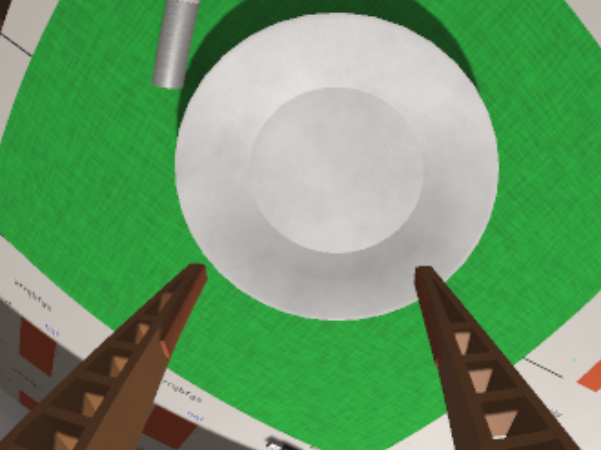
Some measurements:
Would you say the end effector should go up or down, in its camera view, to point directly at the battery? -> Up.
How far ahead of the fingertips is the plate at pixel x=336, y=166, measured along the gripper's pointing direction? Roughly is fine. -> 5 inches.
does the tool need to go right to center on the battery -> Nope.
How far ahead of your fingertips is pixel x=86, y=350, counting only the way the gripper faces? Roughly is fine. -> 5 inches.
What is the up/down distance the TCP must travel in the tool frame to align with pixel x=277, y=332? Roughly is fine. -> Down: 5 inches.
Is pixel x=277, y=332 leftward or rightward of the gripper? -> Left.
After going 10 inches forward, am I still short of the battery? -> Nope.
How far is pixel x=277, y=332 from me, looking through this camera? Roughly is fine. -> 11 inches.
